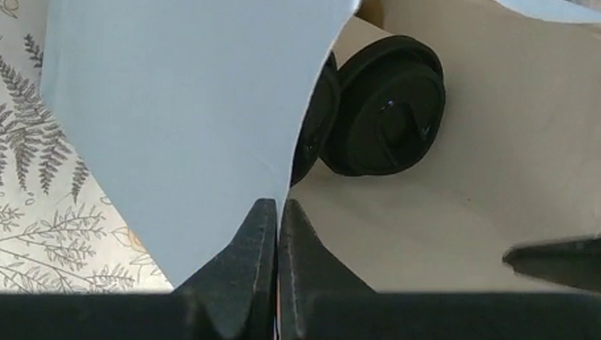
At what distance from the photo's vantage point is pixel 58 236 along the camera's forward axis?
0.342 metres

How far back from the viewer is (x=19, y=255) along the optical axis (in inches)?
13.00

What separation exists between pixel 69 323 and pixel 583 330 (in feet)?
0.100

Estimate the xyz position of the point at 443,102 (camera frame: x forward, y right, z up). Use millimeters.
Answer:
(310, 78, 37)

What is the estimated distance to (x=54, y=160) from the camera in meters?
0.336

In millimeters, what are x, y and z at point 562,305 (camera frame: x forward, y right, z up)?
(36, 16, -8)

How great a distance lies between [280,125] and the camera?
0.139 meters

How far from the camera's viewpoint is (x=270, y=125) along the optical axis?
0.142 m

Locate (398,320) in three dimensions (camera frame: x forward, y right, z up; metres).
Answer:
(0.035, 0.006, -0.009)

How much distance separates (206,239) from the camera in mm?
170

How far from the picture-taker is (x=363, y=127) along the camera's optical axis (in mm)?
293

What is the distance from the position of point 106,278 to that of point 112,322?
354 mm

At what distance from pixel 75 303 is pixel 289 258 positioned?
0.069 m

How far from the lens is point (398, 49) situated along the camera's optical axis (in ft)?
0.956

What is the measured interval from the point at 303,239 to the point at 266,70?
0.050 meters

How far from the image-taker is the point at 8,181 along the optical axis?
1.052 feet

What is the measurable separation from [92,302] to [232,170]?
123 mm
